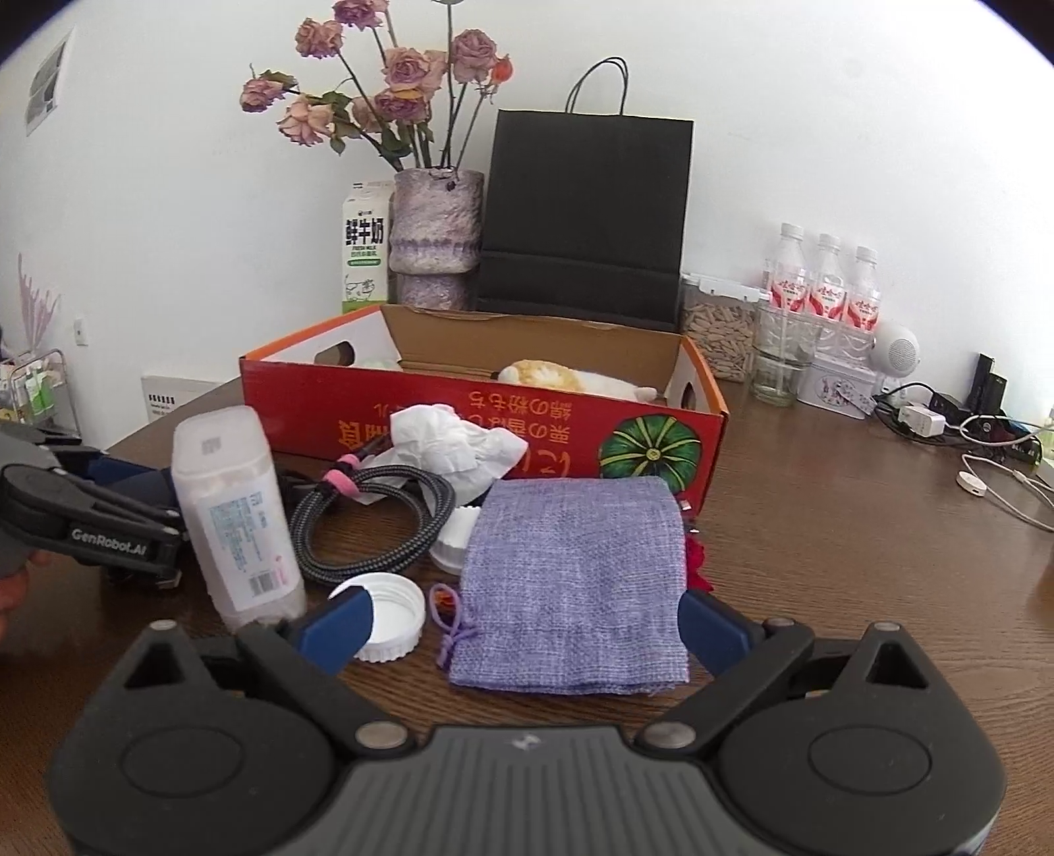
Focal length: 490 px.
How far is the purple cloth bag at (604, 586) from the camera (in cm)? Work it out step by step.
Actual size: about 9.3 cm
Edge pixels: (459, 589), (686, 585)
Size in pixels = sqrt((686 - 459)^2 + (589 - 585)^2) = 227 px
Distance from the camera = focal length * actual size / size in pixels = 490 * 9.3 / 227 = 20.1 cm
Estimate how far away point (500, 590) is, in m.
0.196
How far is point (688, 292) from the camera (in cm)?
54.9
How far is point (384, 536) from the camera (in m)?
0.255
